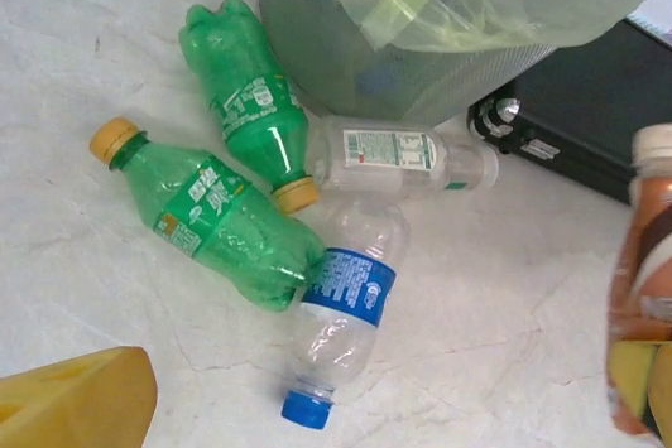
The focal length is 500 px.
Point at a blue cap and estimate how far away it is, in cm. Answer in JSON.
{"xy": [305, 410], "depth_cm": 31.2}
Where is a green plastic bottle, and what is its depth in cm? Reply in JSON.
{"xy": [195, 202], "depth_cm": 29.9}
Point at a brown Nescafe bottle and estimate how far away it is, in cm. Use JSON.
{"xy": [670, 290], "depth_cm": 23.1}
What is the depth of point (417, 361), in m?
0.395
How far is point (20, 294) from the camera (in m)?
0.295
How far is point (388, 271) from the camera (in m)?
0.348
